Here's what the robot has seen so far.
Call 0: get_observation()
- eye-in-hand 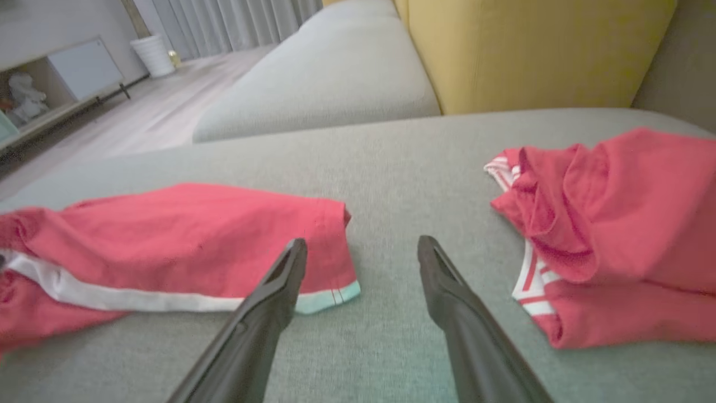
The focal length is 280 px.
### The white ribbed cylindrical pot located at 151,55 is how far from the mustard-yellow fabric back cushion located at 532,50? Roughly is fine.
362 cm

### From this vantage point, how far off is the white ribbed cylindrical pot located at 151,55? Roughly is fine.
272 cm

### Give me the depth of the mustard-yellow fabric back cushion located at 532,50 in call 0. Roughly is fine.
40 cm

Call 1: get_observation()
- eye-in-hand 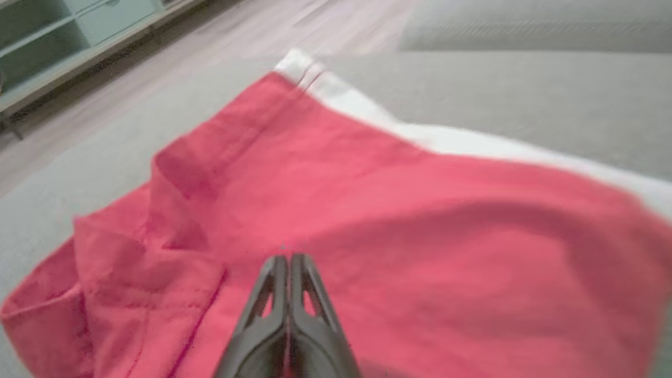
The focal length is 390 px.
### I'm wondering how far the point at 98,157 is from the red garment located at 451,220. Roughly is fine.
35 cm

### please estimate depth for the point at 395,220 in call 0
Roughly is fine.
23 cm

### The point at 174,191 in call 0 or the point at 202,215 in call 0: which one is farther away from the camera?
the point at 174,191 in call 0

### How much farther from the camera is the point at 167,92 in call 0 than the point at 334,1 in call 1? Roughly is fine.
34 cm

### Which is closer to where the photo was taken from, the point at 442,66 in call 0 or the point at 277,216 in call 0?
the point at 277,216 in call 0

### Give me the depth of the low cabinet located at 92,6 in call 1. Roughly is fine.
179 cm

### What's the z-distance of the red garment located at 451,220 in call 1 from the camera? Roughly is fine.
12 cm

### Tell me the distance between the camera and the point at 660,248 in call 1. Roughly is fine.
11 cm

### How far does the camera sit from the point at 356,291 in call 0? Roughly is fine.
18 cm

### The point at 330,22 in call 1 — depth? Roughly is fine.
175 cm

